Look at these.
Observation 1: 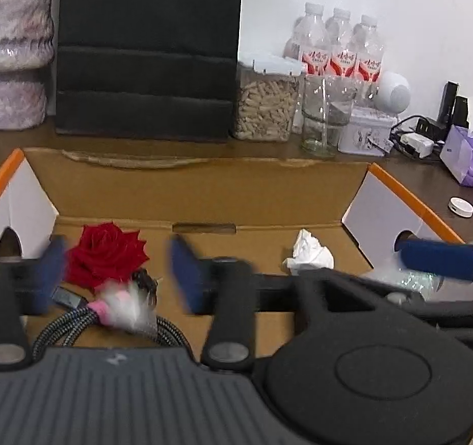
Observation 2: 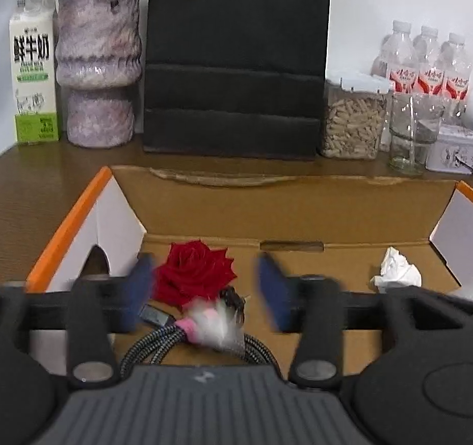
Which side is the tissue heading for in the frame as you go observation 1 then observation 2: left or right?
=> Right.
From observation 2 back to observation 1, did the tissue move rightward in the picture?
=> No.
